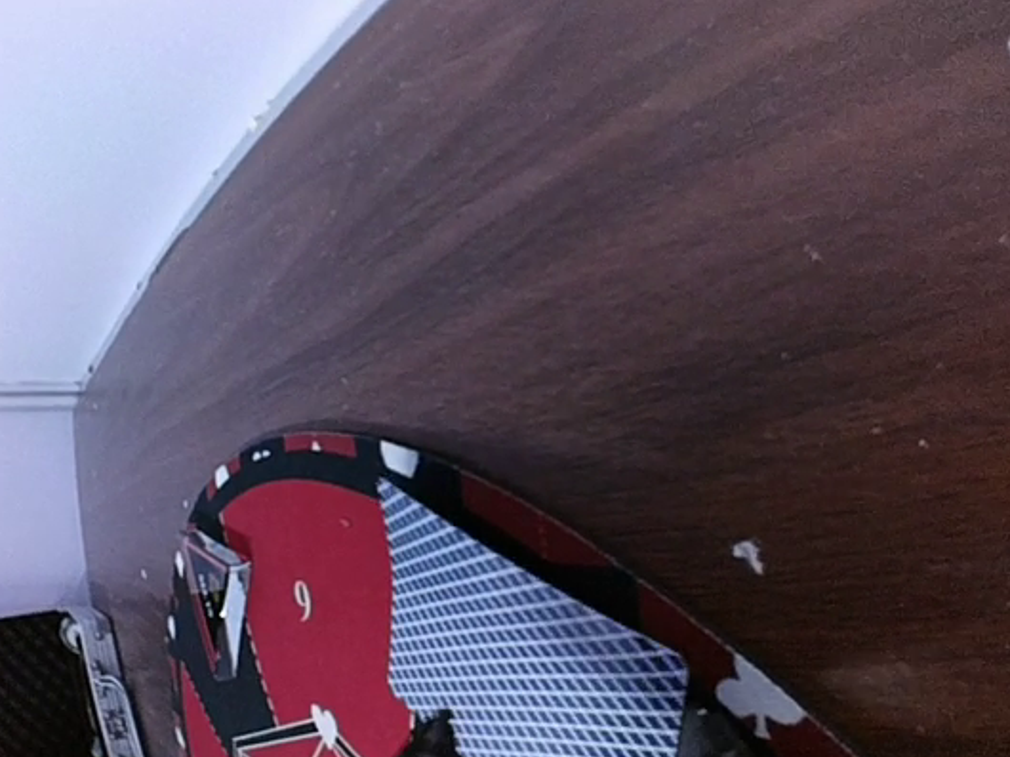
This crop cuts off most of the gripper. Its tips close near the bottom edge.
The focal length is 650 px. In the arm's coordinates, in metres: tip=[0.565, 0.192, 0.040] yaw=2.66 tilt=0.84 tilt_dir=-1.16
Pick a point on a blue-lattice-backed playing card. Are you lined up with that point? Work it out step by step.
Blue-lattice-backed playing card: pixel (563, 700)
Going straight down, the gripper lands at: (633, 714)
Gap right in the picture: about -0.017 m
Gap up in the picture: about -0.001 m
Picture right, in the arm's axes = (cos(yaw), sin(yaw)) = (cos(2.66), sin(2.66)) = (-0.886, 0.463)
Picture up, in the arm's axes = (-sin(yaw), cos(yaw)) = (-0.463, -0.886)
Move = gap right * picture right + gap up * picture up = -0.017 * (-0.886, 0.463) + (-0.001) * (-0.463, -0.886) = (0.016, -0.007) m
New position = tip + move = (0.565, 0.192) + (0.016, -0.007) = (0.581, 0.185) m
Length of the move = sqrt(0.016^2 + (-0.007)^2) = 0.017 m
Lined up (within 0.02 m)? 0.017 < 0.02, so yes
